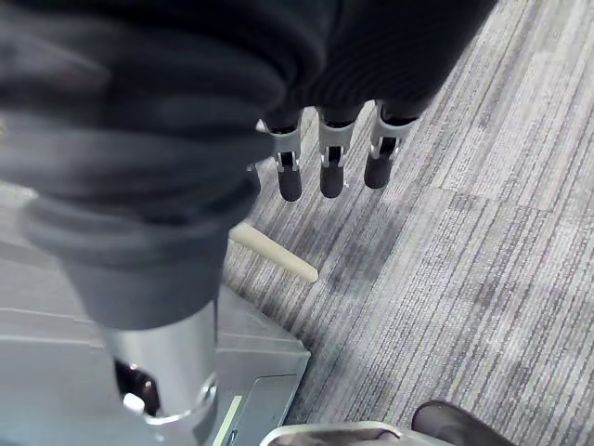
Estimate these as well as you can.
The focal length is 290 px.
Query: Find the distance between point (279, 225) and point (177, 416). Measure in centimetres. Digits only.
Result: 50.1
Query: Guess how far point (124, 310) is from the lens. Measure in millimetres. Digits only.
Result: 63
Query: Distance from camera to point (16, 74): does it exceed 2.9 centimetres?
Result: Yes
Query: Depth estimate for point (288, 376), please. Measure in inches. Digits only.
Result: 15.5
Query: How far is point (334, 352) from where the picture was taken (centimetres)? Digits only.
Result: 43.8
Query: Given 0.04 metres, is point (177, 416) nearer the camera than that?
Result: No
